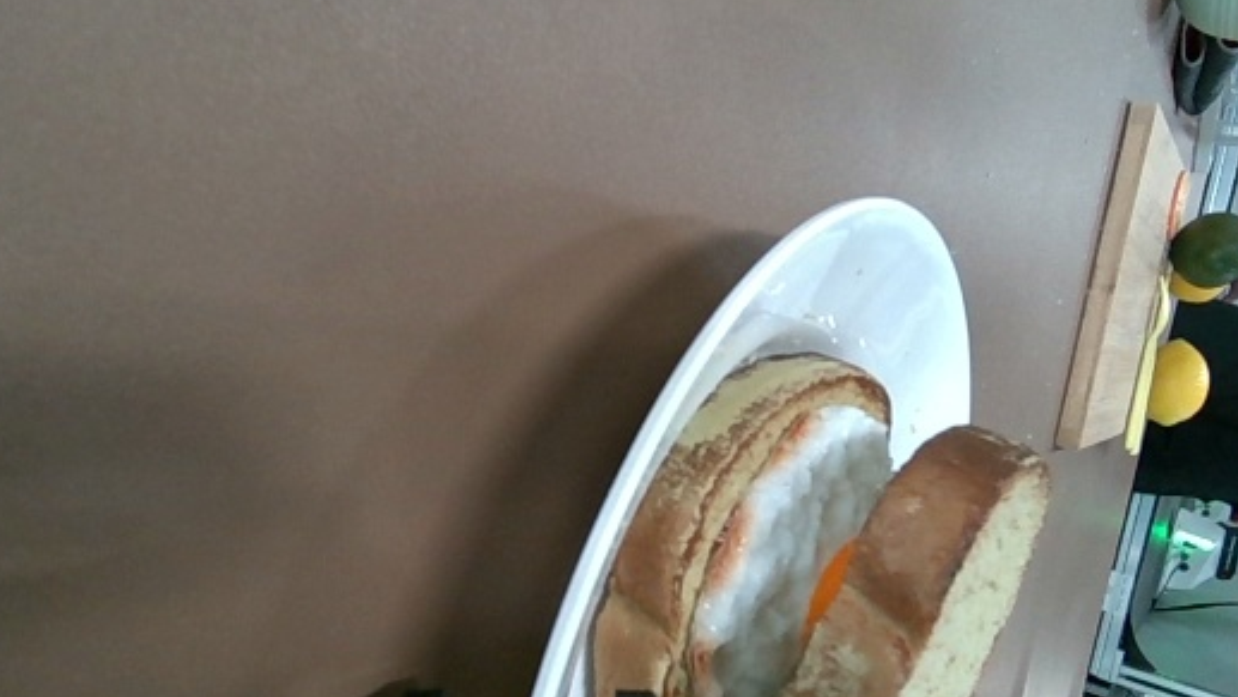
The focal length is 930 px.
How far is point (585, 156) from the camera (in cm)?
17.0
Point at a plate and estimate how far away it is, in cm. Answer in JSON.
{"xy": [858, 286], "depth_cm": 22.4}
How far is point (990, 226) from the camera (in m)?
0.401
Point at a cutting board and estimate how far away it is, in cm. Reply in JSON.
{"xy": [1145, 192], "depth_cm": 65.1}
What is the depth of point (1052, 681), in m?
0.924
